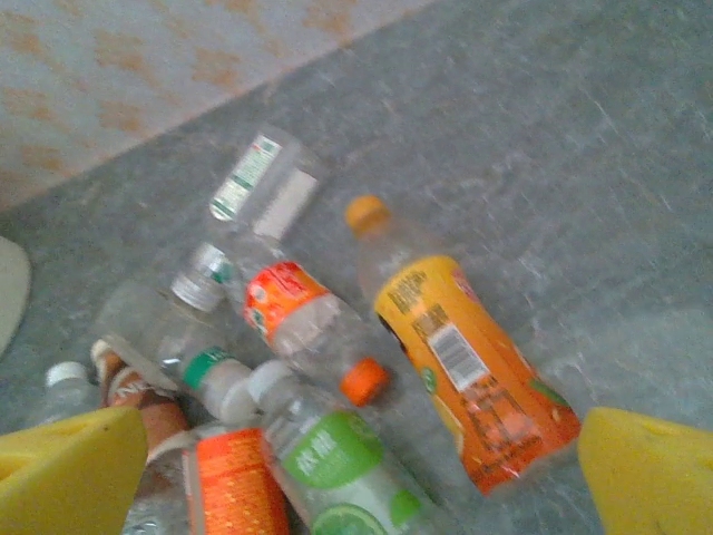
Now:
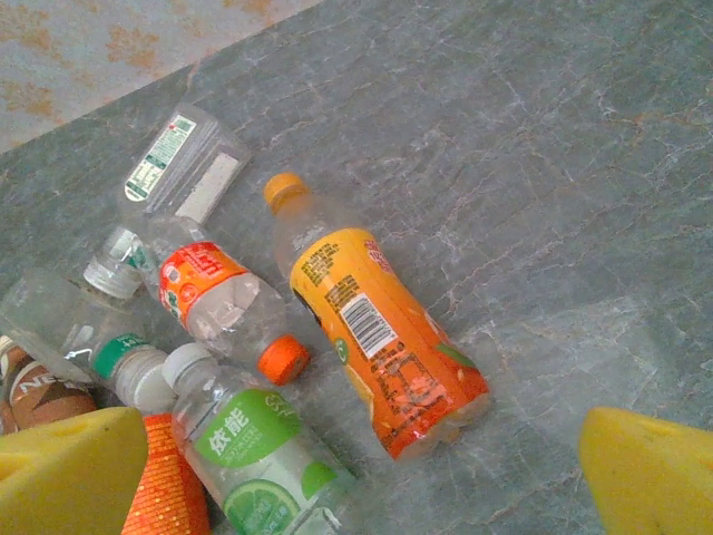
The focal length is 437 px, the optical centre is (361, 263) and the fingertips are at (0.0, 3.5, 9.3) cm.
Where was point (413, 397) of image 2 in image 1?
[507, 435]
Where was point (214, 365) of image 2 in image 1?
[297, 383]
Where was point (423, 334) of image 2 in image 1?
[515, 370]
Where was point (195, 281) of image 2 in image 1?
[281, 301]
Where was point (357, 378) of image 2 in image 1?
[445, 409]
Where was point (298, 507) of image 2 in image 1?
out of view
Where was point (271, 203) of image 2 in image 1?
[353, 226]
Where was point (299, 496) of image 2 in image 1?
[387, 524]
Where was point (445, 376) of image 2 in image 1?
[539, 415]
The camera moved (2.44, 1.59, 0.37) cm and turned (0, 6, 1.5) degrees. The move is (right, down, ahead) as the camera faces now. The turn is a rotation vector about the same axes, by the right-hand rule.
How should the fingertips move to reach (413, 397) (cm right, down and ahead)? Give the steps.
Same point in image 1: (507, 435)
Lens distortion: small
Corrected for the turn = (507, 435) rotated by (0, -6, -1.5) degrees = (462, 427)
Parallax in x = 462 − 413 = 49 px
Pixels from centre = 462 − 361 = 101 px
Depth = (focal length × move right − pixels from centre × move ahead) ÷ parallax = (437 × 2.44 − 101 × 0.37) ÷ 49 = (1066.28 − 37.37) ÷ 49 = 1028.91 ÷ 49 = 21.0 cm
Right of the camera = (x − centre x) × depth ÷ focal length = (413 − 361) × 21.0 ÷ 437 = 2.5 cm
Down from the camera = (y − centre y) × depth ÷ focal length = (397 − 263) × 21.0 ÷ 437 = 6.4 cm
Offset = (right, down, depth) − fingertips = (2.5, 6.4, 21.0) − (0.0, 3.5, 9.3) = (2.5, 2.9, 11.7) cm
Between the fingers? no
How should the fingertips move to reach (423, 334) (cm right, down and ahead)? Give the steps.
Same point in image 1: (515, 370)
Lens distortion: small
Corrected for the turn = (515, 370) rotated by (0, -6, -1.5) degrees = (468, 363)
Parallax in x = 468 − 423 = 45 px
Pixels from centre = 468 − 361 = 107 px
Depth = (focal length × move right − pixels from centre × move ahead) ÷ parallax = (437 × 2.44 − 107 × 0.37) ÷ 45 = (1066.28 − 39.59) ÷ 45 = 1026.69 ÷ 45 = 22.8 cm
Right of the camera = (x − centre x) × depth ÷ focal length = (423 − 361) × 22.8 ÷ 437 = 3.2 cm
Down from the camera = (y − centre y) × depth ÷ focal length = (334 − 263) × 22.8 ÷ 437 = 3.7 cm
Offset = (right, down, depth) − fingertips = (3.2, 3.7, 22.8) − (0.0, 3.5, 9.3) = (3.2, 0.2, 13.5) cm
Between the fingers? no
